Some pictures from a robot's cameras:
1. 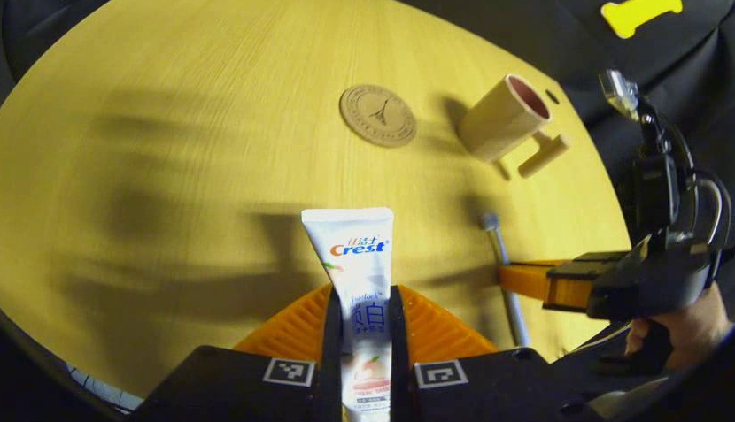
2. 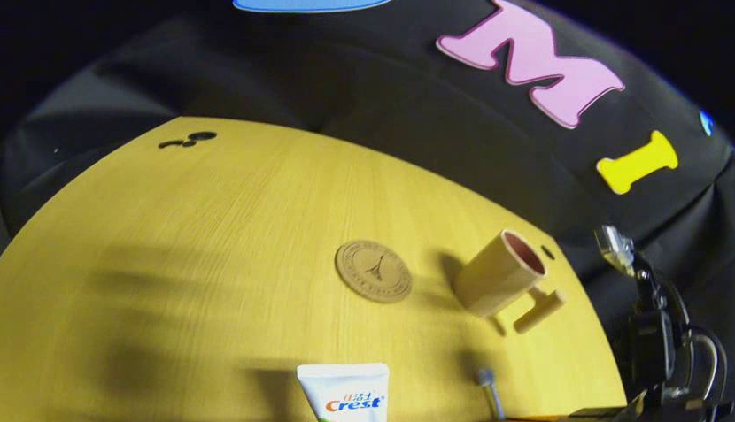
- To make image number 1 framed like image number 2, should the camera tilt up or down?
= up
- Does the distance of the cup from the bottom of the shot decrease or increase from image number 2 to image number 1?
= increase
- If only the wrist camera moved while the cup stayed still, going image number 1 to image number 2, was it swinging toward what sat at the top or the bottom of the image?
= the top
